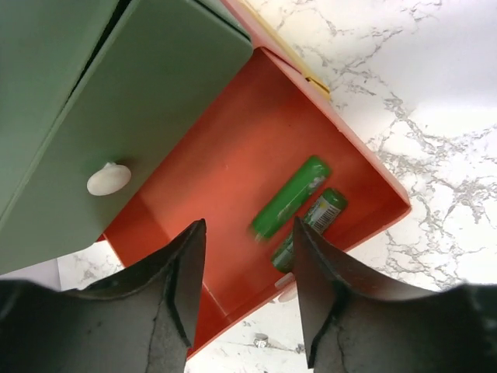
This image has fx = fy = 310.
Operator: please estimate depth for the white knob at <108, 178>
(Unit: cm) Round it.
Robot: 15 cm or so.
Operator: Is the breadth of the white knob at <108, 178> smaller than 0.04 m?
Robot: Yes
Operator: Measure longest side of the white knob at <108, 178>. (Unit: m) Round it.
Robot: Roughly 0.02 m at its longest.
